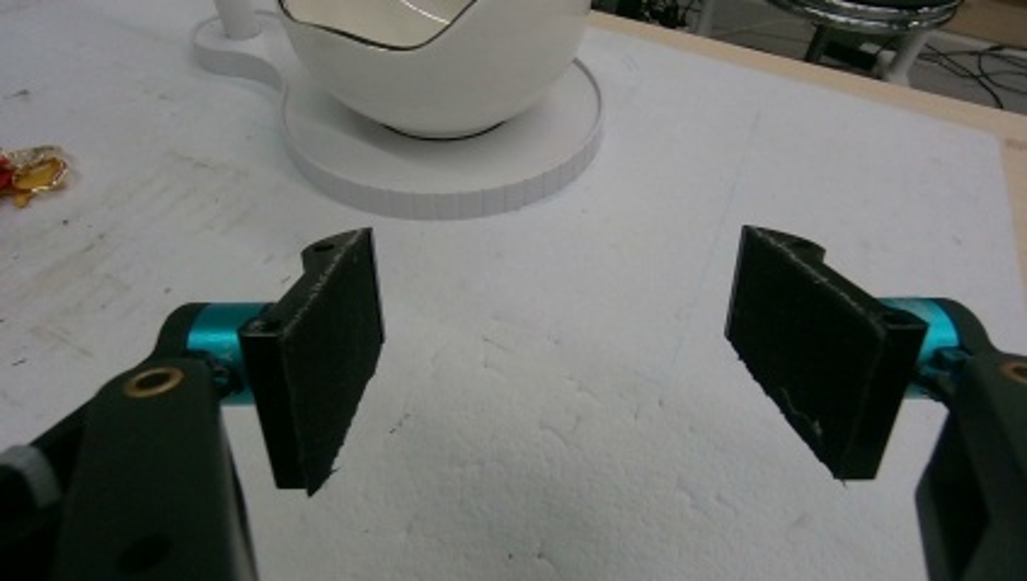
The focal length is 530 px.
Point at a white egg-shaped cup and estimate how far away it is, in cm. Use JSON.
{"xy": [439, 66], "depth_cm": 19.7}
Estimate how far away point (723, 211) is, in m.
0.239
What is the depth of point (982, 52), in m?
1.848
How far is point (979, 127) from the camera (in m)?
0.293
